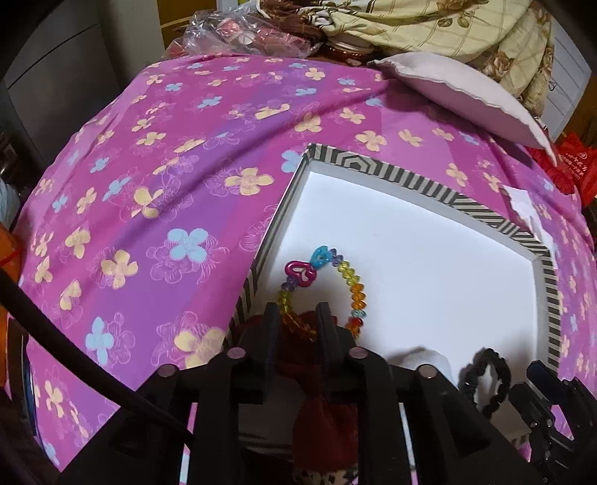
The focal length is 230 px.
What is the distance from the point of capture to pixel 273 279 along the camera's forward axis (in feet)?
0.551

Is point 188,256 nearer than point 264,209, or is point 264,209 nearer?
point 188,256

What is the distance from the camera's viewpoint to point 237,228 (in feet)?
0.624

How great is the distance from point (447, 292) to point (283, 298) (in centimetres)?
14.3

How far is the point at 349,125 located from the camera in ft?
0.884

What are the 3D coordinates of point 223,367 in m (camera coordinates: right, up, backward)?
(-0.025, -0.039, -0.067)

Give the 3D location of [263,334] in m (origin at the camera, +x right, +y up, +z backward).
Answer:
(-0.014, -0.033, -0.087)

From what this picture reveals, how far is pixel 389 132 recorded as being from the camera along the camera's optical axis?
0.884 feet

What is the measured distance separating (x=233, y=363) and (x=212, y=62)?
61.7 cm

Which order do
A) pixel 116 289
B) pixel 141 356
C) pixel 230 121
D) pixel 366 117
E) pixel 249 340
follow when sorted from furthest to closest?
pixel 366 117 → pixel 230 121 → pixel 116 289 → pixel 141 356 → pixel 249 340

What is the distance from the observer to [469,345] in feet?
0.486

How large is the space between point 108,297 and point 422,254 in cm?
28.7

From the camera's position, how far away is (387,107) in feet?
1.016

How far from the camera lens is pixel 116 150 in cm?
24.1

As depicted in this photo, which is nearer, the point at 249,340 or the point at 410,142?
the point at 249,340

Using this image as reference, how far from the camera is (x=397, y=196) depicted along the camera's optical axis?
0.681 ft

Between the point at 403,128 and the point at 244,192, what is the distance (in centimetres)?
25.4

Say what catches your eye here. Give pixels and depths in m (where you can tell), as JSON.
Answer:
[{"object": "pink flowered sheet", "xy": [157, 179], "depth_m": 0.190}, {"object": "bead bracelet", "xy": [353, 284]}]
